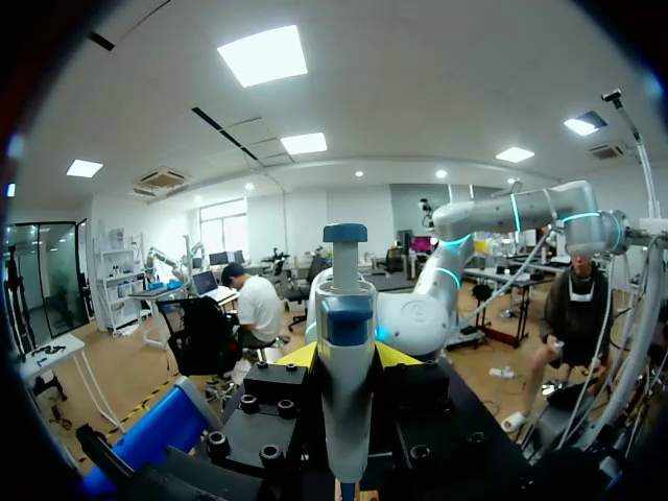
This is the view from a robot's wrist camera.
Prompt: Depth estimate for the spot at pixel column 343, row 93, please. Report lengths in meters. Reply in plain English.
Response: The z-distance from the camera to the spot at pixel column 343, row 93 is 1.73 metres.

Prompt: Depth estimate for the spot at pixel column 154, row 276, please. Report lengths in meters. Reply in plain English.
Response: The z-distance from the camera to the spot at pixel column 154, row 276 is 2.33 metres.

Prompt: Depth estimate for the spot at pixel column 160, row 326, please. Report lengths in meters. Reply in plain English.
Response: The z-distance from the camera to the spot at pixel column 160, row 326 is 2.16 metres.

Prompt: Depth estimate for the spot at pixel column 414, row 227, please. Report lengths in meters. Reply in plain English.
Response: The z-distance from the camera to the spot at pixel column 414, row 227 is 5.35 metres.

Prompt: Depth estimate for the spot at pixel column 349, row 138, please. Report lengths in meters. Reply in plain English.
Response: The z-distance from the camera to the spot at pixel column 349, row 138 is 2.83 metres.

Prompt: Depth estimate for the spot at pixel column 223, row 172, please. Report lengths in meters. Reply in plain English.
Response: The z-distance from the camera to the spot at pixel column 223, row 172 is 3.41 metres.

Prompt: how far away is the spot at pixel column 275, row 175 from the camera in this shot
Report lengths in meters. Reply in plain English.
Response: The depth at the spot at pixel column 275, row 175 is 3.91 metres.

